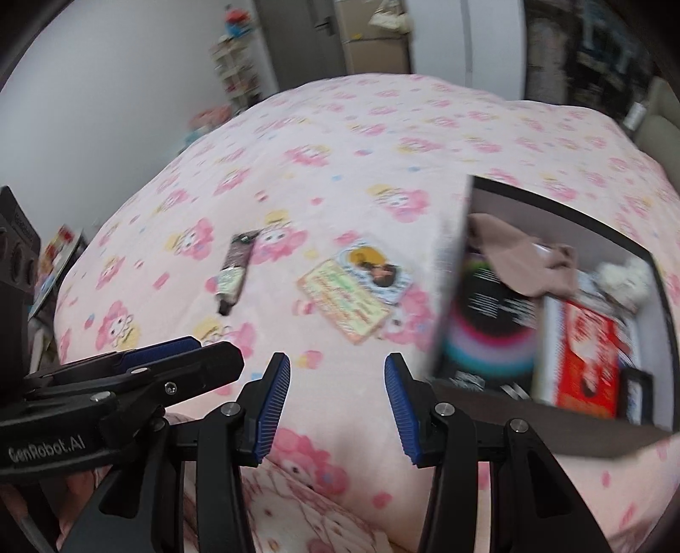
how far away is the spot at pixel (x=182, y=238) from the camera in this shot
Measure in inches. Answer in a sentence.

From the lens, the spot at pixel (x=182, y=238) is about 14.8 in away.

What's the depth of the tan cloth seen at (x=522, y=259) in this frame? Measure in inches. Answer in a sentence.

The range from the camera to the tan cloth seen at (x=522, y=259) is 8.8 in.

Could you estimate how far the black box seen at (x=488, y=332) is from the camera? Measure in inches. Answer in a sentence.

Seen from the camera, the black box seen at (x=488, y=332) lies at a depth of 7.8 in.

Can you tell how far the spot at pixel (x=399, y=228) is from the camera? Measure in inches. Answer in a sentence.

The camera sees the spot at pixel (x=399, y=228) at a depth of 13.0 in.

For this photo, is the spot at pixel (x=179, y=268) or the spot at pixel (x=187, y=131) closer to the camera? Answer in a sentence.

The spot at pixel (x=179, y=268) and the spot at pixel (x=187, y=131) differ in depth, and the closer of them is the spot at pixel (x=179, y=268).

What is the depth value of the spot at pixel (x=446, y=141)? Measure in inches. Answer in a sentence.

Looking through the camera, the spot at pixel (x=446, y=141) is about 18.3 in away.

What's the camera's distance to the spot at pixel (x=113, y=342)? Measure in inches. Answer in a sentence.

From where the picture was taken, the spot at pixel (x=113, y=342) is about 10.0 in away.

